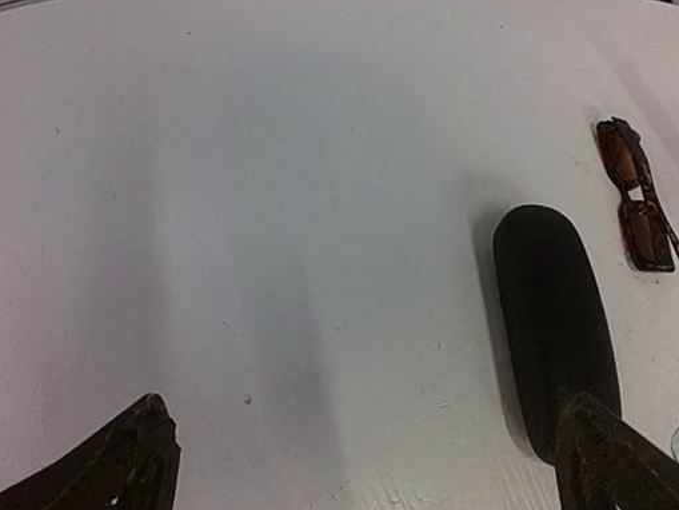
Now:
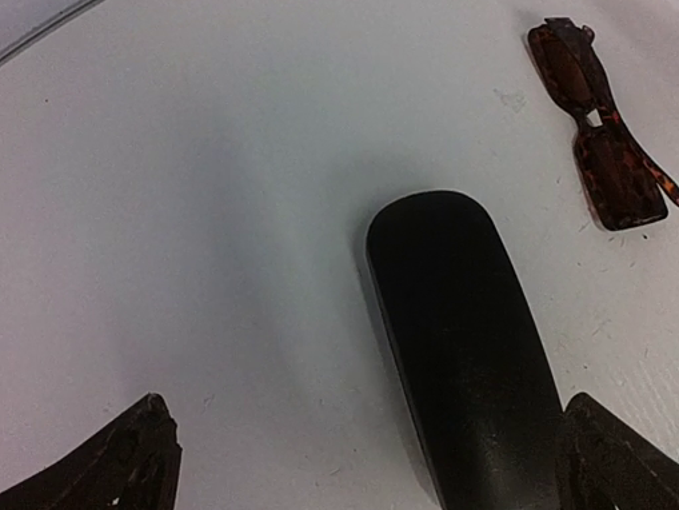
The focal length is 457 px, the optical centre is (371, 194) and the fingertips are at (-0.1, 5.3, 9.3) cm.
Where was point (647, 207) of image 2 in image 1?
[665, 259]
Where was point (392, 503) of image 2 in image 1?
[486, 437]
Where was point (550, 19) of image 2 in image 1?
[615, 118]
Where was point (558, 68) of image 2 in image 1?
[615, 153]
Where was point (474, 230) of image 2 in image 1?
[571, 240]
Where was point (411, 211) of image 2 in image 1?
[534, 215]
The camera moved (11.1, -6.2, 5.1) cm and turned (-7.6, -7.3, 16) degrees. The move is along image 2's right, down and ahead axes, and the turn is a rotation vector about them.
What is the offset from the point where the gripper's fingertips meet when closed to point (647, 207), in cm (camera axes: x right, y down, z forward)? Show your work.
Same point in image 1: (665, 259)
Lens distortion: too large to triangulate
Depth ≈ 21.1 cm
Right of the camera ≈ 14.6 cm
Down from the camera ≈ 0.7 cm
From the fingertips = (right, down, depth) - fingertips = (14.6, 0.7, 21.1) - (-0.1, 5.3, 9.3) = (14.7, -4.6, 11.8) cm
Between the fingers? no
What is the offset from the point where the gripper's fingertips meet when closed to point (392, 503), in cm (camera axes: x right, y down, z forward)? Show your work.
Same point in image 1: (486, 437)
Lens distortion: too large to triangulate
Depth ≈ 17.6 cm
Right of the camera ≈ 1.0 cm
Down from the camera ≈ 14.2 cm
From the fingertips = (right, down, depth) - fingertips = (1.0, 14.2, 17.6) - (-0.1, 5.3, 9.3) = (1.1, 8.9, 8.3) cm
Between the fingers? no
